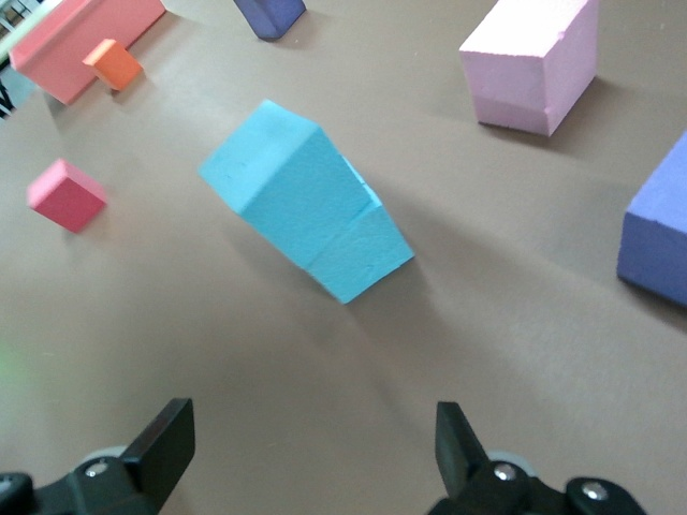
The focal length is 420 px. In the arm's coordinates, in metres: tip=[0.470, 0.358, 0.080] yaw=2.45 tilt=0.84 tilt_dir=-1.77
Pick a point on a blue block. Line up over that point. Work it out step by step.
Blue block: pixel (652, 258)
Where the gripper would land: (400, 444)
Error right in the picture ~ 0.141 m
Error up in the picture ~ 0.061 m
Picture right, in the arm's axes = (cos(yaw), sin(yaw)) = (cos(2.45), sin(2.45)) = (-0.770, 0.638)
Picture up, in the arm's axes = (-sin(yaw), cos(yaw)) = (-0.638, -0.770)
Move = error right * picture right + error up * picture up = 0.141 * (-0.770, 0.638) + 0.061 * (-0.638, -0.770) = (-0.147, 0.043) m
Goal = tip + move = (0.470, 0.358) + (-0.147, 0.043) = (0.323, 0.401) m
Length of the move = sqrt((-0.147)**2 + 0.043**2) = 0.153 m
Lined up to begin with (within 0.02 m)? 0.153 >= 0.02, so no
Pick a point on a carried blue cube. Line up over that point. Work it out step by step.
Carried blue cube: pixel (277, 171)
Where the gripper would land: (400, 444)
Error right in the picture ~ -0.005 m
Error up in the picture ~ 0.103 m
Picture right, in the arm's axes = (cos(yaw), sin(yaw)) = (cos(2.45), sin(2.45)) = (-0.770, 0.638)
Picture up, in the arm's axes = (-sin(yaw), cos(yaw)) = (-0.638, -0.770)
Move = error right * picture right + error up * picture up = -0.005 * (-0.770, 0.638) + 0.103 * (-0.638, -0.770) = (-0.062, -0.082) m
Goal = tip + move = (0.470, 0.358) + (-0.062, -0.082) = (0.408, 0.276) m
Length of the move = sqrt((-0.062)**2 + (-0.082)**2) = 0.103 m
Lined up to begin with (within 0.02 m)? 0.103 >= 0.02, so no
